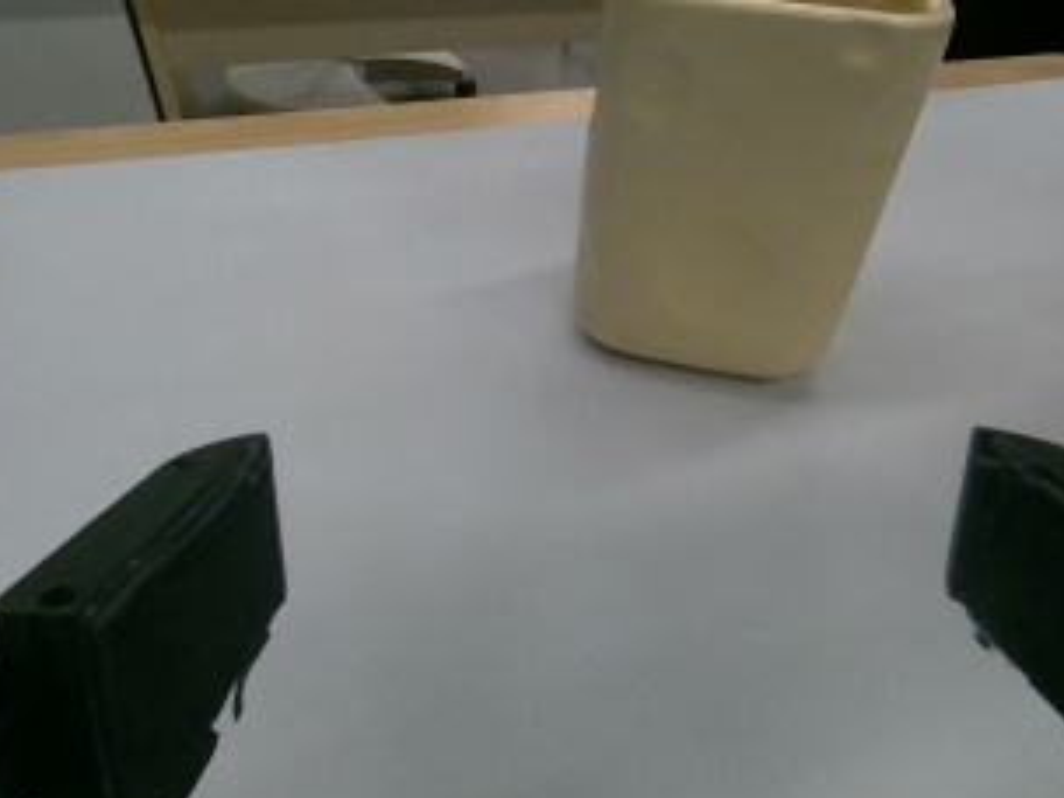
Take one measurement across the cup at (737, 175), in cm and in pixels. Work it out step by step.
Real size ≈ 8.1 cm
Edge pixels: (585, 158), (887, 193)
Size in pixels = √((887 − 585)² + (193 − 158)²) = 304 px
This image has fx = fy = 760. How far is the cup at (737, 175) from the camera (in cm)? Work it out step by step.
Depth = focal length × real size / size in pixels = 760 × 8.1 / 304 = 20.2 cm
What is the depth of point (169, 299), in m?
0.27
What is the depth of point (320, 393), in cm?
23.4
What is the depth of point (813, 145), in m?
0.19
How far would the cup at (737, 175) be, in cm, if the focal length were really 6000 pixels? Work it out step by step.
Depth = focal length × real size / size in pixels = 6000 × 8.1 / 304 = 159.9 cm
